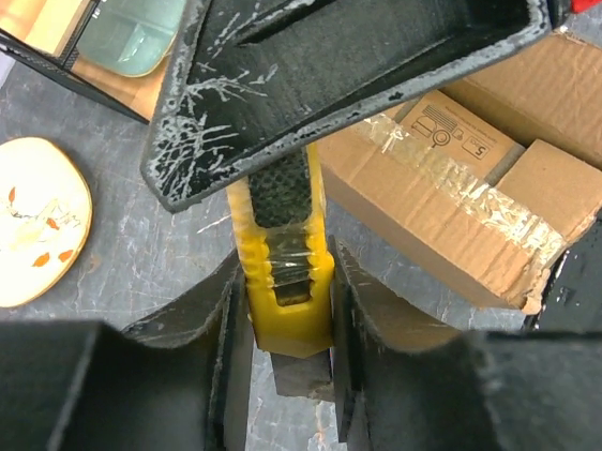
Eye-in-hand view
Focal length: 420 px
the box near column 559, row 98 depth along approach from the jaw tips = 5.5 inches
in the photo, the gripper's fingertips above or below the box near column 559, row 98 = below
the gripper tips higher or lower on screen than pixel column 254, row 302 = higher
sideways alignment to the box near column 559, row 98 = right: 6.7 inches
